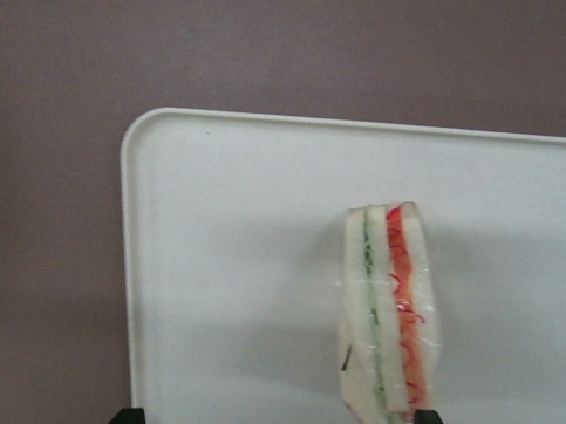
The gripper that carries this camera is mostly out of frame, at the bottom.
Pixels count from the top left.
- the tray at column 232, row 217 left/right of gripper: Left
